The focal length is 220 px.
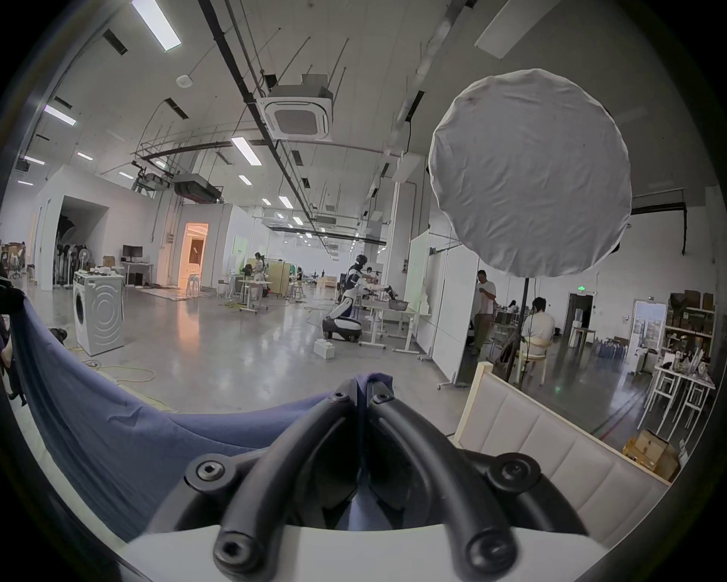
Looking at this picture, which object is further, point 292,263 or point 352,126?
point 292,263

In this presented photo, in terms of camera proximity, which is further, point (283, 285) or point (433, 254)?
point (283, 285)

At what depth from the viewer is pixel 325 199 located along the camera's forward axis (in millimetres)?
7246

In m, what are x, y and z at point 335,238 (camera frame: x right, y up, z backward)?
(-0.936, 1.759, -7.014)

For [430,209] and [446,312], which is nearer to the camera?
[446,312]

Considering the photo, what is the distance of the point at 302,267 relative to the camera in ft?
22.875

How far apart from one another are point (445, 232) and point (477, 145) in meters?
6.371

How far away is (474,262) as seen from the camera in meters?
2.250

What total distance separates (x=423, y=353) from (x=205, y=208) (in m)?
7.647

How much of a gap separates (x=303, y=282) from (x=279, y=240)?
1755mm

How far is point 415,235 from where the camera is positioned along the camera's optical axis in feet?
18.851

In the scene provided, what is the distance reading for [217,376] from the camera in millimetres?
1780

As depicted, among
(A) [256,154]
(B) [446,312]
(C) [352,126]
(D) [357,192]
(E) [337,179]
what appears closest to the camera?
(B) [446,312]

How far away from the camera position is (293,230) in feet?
22.264

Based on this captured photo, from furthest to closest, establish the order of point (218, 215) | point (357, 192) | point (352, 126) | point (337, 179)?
point (357, 192), point (337, 179), point (218, 215), point (352, 126)

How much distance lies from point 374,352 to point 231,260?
18.578 feet

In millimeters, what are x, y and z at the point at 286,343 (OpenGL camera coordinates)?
(-1235, -824, -3240)

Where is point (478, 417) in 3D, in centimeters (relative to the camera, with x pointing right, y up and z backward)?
(46.0, -50.2, -68.5)

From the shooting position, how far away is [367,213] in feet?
23.435

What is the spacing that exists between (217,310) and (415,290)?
4.385 metres

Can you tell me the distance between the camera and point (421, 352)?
360.4 cm

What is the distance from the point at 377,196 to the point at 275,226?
3.635 metres

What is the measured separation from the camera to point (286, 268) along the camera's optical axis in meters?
6.594
